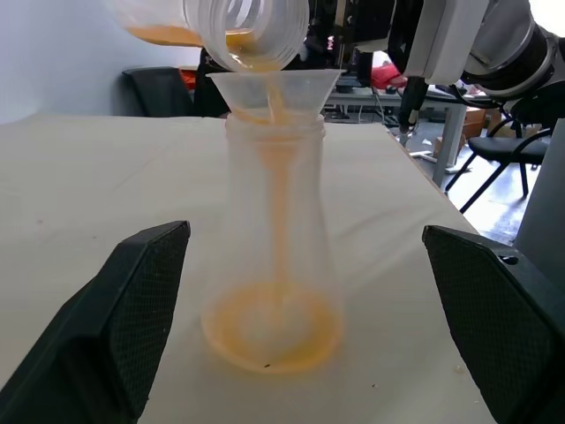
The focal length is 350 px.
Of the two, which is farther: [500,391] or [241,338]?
[241,338]

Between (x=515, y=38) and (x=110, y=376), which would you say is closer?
(x=110, y=376)

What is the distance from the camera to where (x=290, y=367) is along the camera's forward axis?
0.612 feet

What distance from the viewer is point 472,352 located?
77mm

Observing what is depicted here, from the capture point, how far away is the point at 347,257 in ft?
0.947

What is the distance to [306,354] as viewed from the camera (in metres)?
0.193

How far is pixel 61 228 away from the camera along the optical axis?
32.7 centimetres

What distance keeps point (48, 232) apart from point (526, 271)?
14.40 inches

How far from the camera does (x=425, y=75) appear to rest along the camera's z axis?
153mm

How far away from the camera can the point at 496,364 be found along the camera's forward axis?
6.9 cm

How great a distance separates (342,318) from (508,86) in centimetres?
22.5

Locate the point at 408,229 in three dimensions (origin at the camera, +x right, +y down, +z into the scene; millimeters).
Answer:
(123, 15, 340)

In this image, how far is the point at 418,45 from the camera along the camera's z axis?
0.489 feet

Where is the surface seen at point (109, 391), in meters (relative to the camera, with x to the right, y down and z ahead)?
(-0.031, 0.032, 0.061)

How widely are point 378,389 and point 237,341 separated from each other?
0.079 meters

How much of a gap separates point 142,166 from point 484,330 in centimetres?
49.1

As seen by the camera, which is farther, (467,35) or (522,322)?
(467,35)
